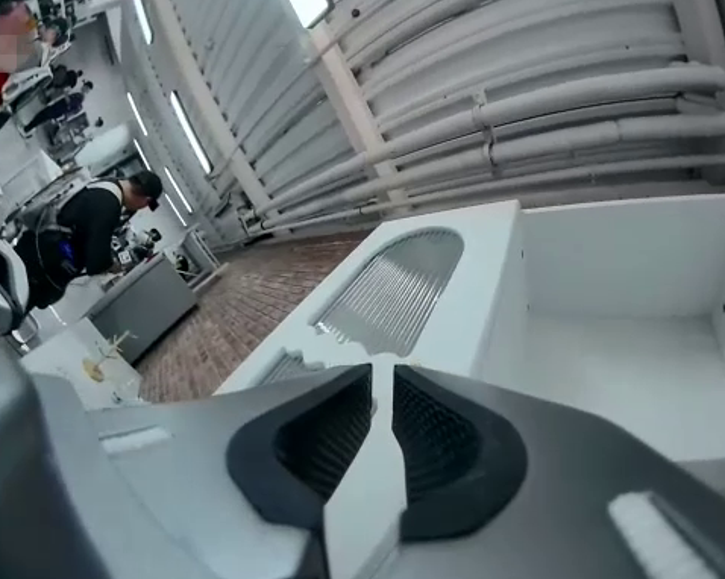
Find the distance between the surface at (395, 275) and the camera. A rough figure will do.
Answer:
0.4 metres.
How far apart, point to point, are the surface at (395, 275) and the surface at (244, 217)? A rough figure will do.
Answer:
Best guess: 2.8 metres.
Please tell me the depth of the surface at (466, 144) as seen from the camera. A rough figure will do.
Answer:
1.0 metres from the camera.
